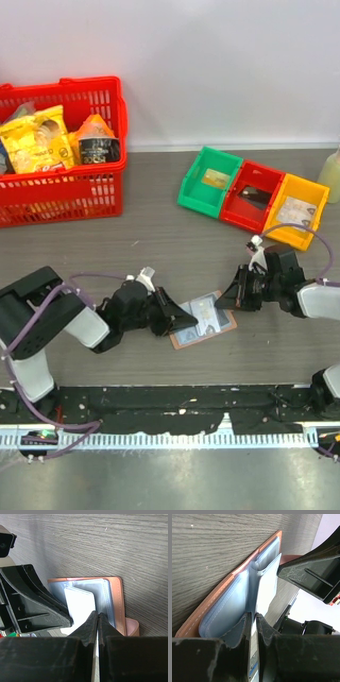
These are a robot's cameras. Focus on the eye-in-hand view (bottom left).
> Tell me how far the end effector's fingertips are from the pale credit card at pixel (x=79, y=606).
3.5 centimeters.
